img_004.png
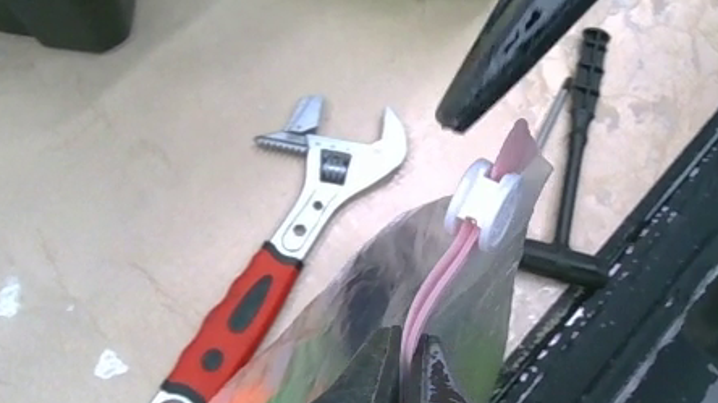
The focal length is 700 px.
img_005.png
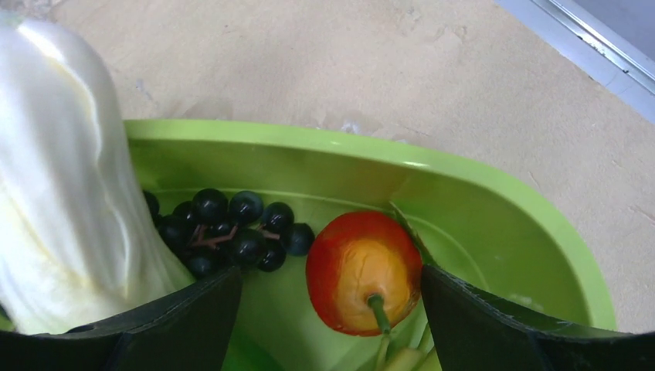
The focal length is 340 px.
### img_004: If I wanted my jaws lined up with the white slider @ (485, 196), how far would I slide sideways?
Right by 0.015 m

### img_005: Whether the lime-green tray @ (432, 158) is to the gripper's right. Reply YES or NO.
YES

